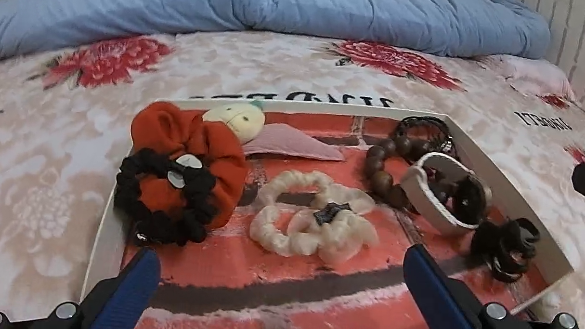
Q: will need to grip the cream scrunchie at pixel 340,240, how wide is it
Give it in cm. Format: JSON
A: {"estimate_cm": 7.1}
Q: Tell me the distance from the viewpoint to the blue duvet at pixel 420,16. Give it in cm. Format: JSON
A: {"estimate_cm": 64.7}
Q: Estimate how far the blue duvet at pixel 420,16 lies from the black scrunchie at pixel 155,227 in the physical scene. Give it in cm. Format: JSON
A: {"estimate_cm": 78.2}
